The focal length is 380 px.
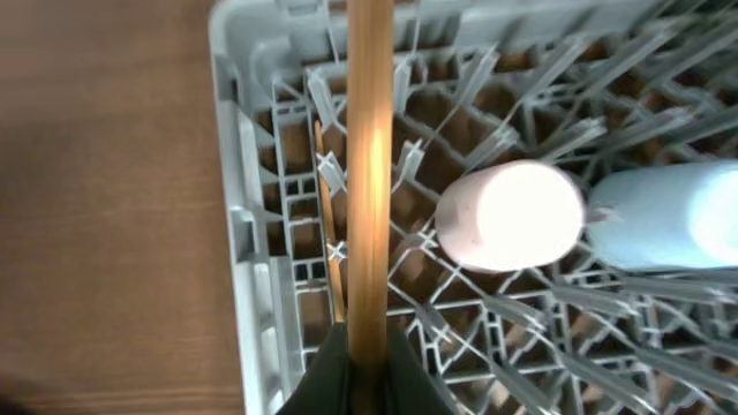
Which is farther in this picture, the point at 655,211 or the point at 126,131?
the point at 126,131

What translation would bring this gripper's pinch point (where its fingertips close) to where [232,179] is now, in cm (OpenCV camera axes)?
(-7.8, -5.1, 12.4)

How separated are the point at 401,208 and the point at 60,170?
0.997 ft

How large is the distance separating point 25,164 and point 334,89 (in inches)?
11.21

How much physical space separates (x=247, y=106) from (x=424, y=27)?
0.466 feet

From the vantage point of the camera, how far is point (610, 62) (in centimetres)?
27.3

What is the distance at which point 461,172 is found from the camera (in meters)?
0.308

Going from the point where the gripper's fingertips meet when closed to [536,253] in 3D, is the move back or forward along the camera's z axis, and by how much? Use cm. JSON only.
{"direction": "forward", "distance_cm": 10.8}

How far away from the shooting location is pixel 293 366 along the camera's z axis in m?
0.272

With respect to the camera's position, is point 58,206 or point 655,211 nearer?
point 655,211

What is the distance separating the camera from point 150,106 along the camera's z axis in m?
0.334

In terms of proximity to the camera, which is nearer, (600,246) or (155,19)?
(600,246)

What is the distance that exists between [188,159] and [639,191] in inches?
13.59

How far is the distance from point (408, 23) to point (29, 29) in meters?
0.353

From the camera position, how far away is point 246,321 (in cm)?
20.8

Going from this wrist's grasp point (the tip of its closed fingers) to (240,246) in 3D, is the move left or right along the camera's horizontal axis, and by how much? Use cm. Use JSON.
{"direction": "left", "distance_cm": 7.4}

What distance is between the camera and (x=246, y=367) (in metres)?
0.206

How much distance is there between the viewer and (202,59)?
0.338 metres

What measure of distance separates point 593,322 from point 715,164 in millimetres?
142

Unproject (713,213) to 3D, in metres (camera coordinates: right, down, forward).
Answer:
(0.188, 0.004, 0.200)

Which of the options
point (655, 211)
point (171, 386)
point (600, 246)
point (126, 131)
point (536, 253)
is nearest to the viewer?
point (536, 253)

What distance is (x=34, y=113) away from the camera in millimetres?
336

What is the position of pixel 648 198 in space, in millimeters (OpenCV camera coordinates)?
(176, -5, 230)

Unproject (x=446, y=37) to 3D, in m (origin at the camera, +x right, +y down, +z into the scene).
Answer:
(0.064, -0.133, 0.294)

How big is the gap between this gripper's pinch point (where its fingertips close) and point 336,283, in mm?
201

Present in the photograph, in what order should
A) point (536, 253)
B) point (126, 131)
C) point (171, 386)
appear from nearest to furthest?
point (536, 253), point (171, 386), point (126, 131)

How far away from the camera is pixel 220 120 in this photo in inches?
8.77
